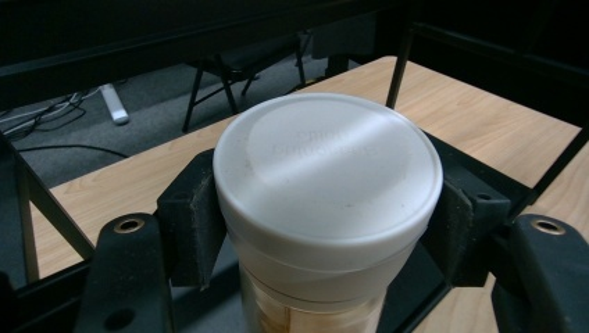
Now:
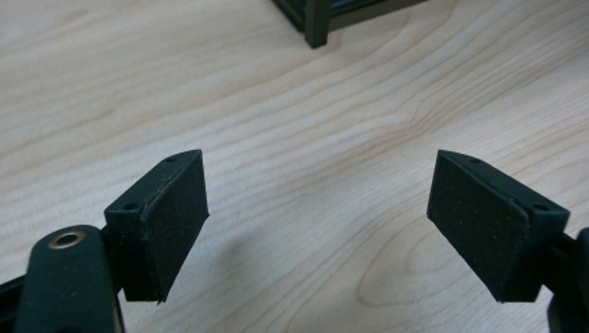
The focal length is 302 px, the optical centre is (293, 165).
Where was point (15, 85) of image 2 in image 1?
out of view
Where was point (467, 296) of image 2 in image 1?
out of view
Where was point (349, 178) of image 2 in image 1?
out of view
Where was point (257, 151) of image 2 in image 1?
out of view
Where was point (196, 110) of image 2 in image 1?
out of view
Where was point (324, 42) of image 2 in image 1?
out of view
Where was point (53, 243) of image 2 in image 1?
on the gripper
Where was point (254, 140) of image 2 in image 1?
out of view
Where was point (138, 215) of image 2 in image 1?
on the gripper
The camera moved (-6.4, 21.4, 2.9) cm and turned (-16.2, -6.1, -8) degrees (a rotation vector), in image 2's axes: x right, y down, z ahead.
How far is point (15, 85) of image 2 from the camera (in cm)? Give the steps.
In image 1: out of view, so can't triangulate
Depth by eye ≈ 15.5 cm
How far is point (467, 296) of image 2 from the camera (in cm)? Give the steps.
In image 1: out of view, so can't triangulate
Depth by eye ≈ 10.5 cm
